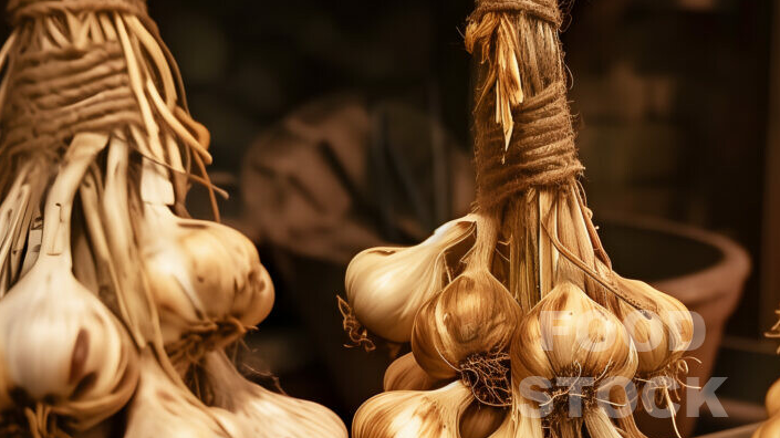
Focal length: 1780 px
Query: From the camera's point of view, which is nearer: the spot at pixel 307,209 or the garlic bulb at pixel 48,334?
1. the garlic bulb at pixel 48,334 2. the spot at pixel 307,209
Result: 1
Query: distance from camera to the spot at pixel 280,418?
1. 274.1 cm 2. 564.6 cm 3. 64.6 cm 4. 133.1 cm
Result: 3
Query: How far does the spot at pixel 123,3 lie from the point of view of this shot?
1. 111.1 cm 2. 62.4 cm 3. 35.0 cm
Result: 2
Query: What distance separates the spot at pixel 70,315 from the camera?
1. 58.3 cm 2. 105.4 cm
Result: 1
